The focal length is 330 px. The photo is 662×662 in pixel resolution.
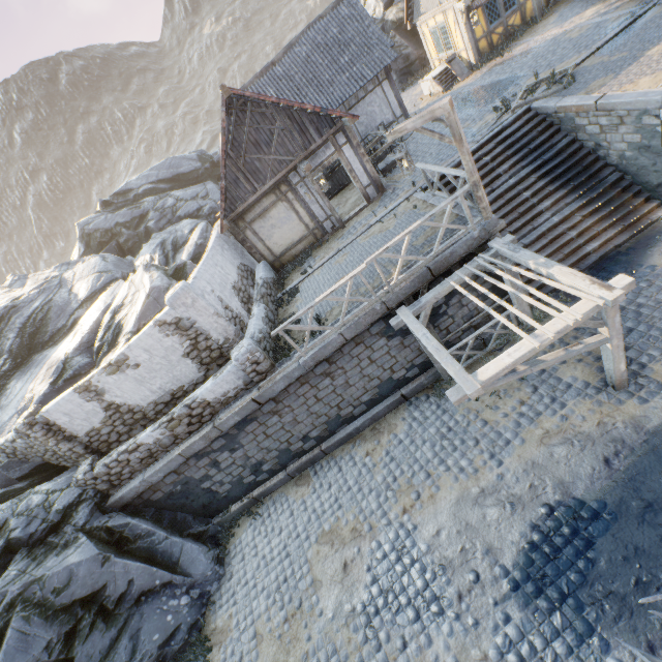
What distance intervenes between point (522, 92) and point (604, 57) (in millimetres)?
2229

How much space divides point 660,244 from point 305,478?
478 inches

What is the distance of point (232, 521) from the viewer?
11141 mm

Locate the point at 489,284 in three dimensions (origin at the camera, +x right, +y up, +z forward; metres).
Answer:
(4.47, 1.30, 9.32)

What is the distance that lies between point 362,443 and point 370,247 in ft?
20.8

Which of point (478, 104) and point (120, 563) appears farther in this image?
point (478, 104)

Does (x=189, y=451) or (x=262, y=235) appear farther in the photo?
(x=262, y=235)

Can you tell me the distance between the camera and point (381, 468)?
9.41 meters

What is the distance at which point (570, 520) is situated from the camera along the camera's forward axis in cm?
640

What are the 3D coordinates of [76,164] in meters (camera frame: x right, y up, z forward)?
(-59.12, 38.49, 76.75)

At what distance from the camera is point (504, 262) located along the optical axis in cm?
812

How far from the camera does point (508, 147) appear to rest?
1109cm

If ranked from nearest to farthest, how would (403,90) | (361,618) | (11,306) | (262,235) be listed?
(361,618), (262,235), (11,306), (403,90)

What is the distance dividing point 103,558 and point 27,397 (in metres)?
8.44

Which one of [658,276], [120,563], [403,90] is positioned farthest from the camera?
[403,90]

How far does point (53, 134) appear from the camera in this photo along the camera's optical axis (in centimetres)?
7850

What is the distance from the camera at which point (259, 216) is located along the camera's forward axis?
12.7m

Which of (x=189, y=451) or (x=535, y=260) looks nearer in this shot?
(x=535, y=260)

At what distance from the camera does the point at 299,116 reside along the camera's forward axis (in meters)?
11.2

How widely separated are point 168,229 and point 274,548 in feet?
70.6

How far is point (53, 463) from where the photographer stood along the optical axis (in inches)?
443

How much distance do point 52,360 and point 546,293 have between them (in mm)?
19632

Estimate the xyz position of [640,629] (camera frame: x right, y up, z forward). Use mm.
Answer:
(4808, -4631, 5137)
